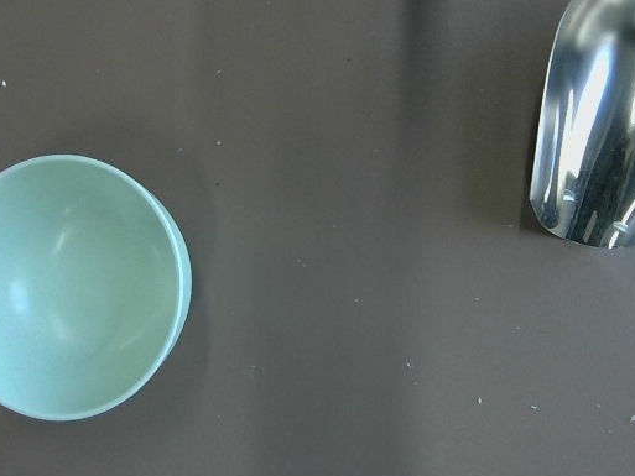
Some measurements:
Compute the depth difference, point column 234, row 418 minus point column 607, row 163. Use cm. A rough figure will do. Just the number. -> 6
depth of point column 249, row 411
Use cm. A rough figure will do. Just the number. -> 34
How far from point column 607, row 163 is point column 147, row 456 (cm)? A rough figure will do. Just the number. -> 31
